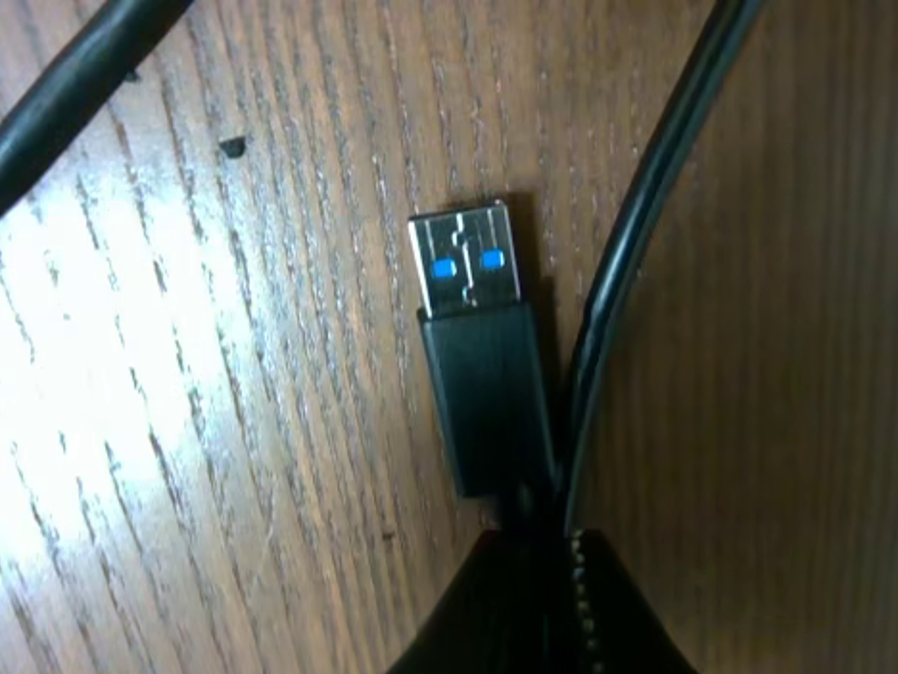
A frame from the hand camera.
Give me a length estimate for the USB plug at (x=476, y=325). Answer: It measures roughly 4.2 cm.
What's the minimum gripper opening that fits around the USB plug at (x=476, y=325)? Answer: Best guess: 1.5 cm.
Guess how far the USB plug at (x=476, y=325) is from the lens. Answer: 8.4 cm, roughly.
